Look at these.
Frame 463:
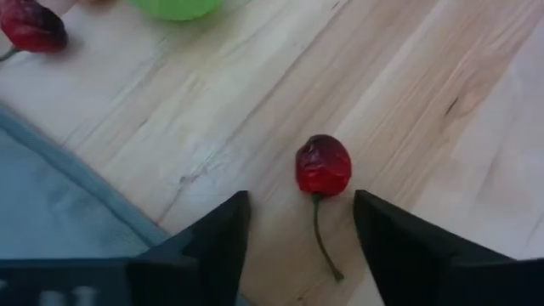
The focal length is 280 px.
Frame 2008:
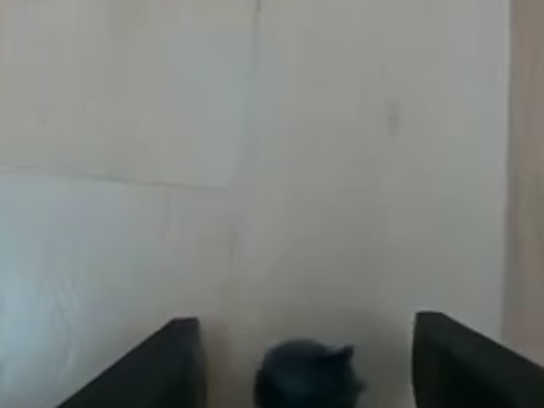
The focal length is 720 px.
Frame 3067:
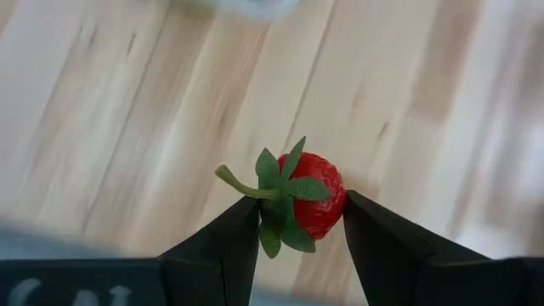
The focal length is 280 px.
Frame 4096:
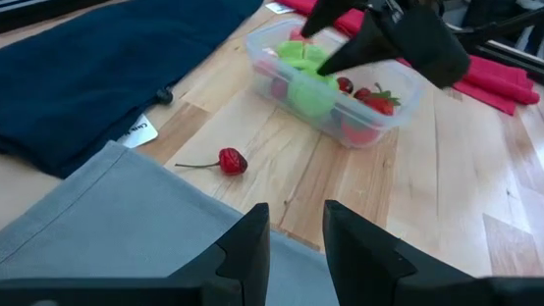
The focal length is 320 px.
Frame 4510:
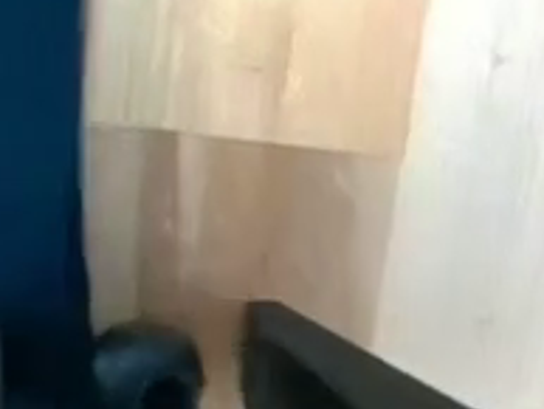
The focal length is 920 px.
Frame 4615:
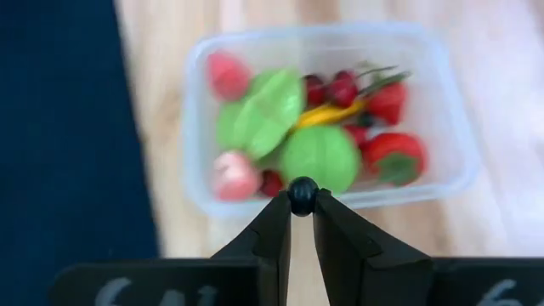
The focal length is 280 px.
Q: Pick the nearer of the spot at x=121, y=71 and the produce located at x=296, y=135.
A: The produce located at x=296, y=135.
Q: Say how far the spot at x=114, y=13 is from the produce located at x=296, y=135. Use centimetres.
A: 20.5cm.
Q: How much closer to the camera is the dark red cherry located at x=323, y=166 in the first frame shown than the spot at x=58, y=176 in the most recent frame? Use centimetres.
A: 9.9cm.
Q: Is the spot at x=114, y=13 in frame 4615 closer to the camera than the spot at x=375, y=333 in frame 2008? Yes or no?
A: No.
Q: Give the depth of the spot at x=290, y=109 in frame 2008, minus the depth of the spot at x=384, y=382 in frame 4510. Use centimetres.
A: 2.5cm.
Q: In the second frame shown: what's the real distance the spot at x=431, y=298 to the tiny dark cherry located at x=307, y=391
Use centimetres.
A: 2.4cm.
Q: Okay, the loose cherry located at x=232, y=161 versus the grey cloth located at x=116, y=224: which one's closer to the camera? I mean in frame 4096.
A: The grey cloth.
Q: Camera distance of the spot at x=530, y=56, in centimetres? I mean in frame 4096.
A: 64.3cm.
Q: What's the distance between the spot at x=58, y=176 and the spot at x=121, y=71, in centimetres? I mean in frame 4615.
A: 9.5cm.
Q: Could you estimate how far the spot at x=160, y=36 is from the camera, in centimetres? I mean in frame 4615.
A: 24.0cm.
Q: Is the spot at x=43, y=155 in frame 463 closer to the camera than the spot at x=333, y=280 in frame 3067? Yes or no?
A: Yes.
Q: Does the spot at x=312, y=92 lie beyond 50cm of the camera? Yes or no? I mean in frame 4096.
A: No.
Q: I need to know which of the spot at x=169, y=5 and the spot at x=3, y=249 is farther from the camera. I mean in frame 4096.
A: The spot at x=169, y=5.
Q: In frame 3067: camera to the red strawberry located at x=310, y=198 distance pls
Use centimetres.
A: 9.0cm.
